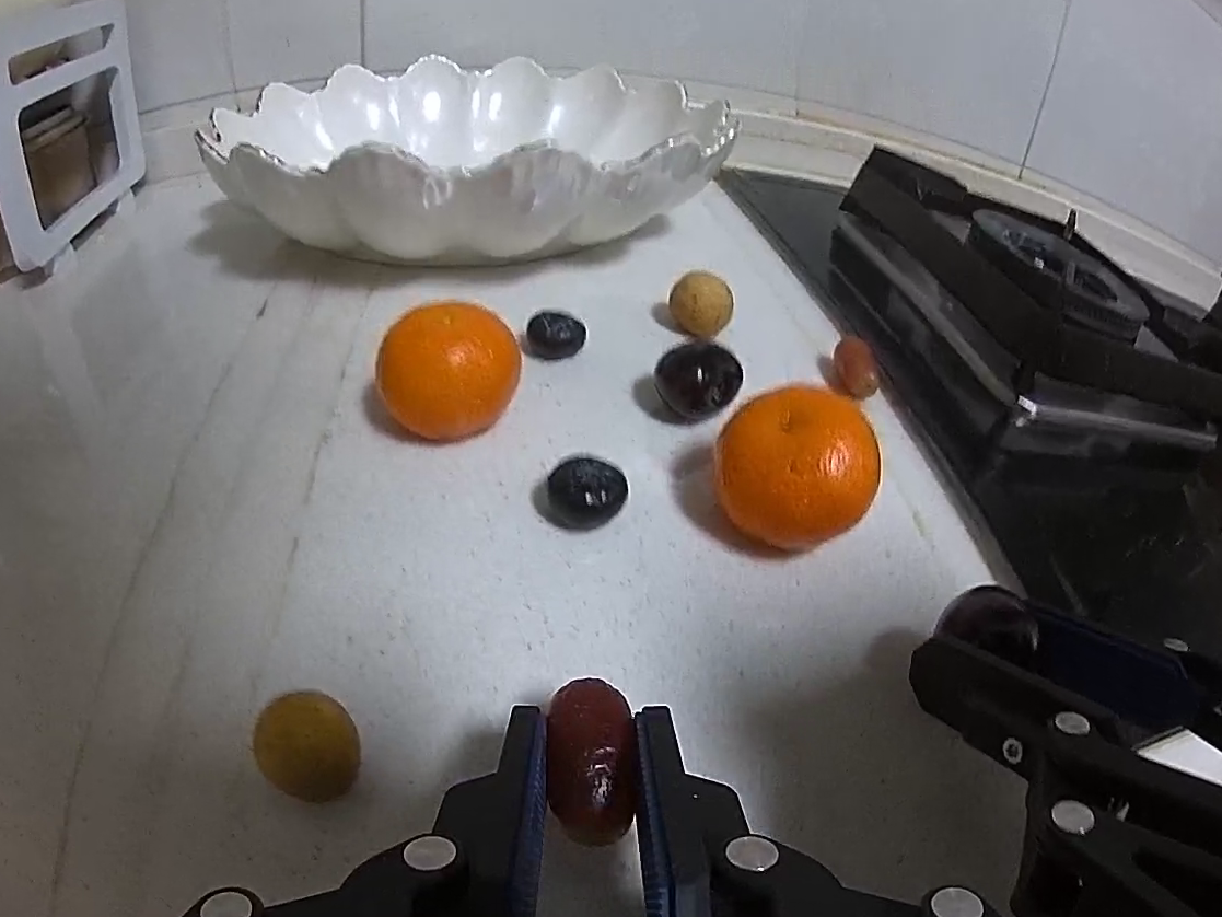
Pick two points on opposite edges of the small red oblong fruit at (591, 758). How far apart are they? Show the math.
True size ≈ 3.2 cm
Endpoints: (590, 677), (593, 846)
Apparent size = sqrt((593 - 590)^2 + (846 - 677)^2) = 169 px
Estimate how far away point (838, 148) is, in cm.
45.8
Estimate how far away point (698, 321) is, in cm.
25.2
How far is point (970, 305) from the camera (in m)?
0.257
